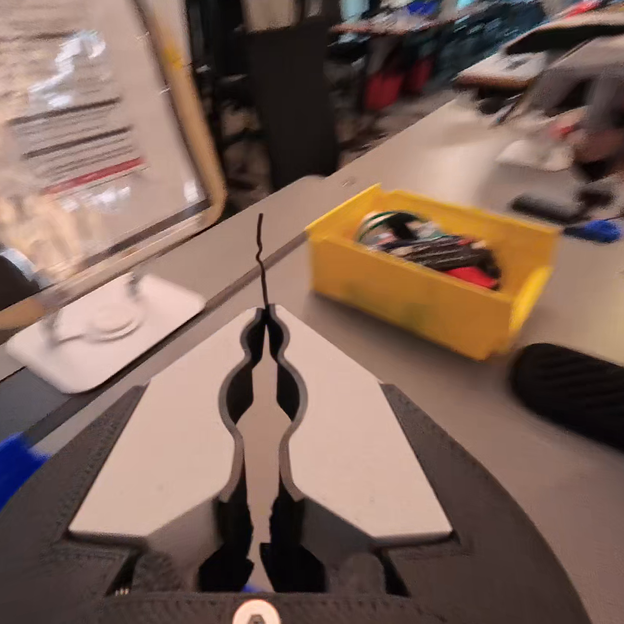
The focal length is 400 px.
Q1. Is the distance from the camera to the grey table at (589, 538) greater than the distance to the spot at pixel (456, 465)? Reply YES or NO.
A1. YES

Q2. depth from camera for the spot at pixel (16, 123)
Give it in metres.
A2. 0.335 metres

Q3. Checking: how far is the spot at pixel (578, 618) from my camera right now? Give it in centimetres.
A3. 5.5 centimetres

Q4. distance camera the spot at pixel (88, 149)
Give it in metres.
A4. 0.387 metres

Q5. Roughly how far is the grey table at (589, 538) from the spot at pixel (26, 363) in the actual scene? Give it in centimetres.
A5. 61.9 centimetres

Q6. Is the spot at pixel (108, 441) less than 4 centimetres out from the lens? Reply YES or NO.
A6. NO

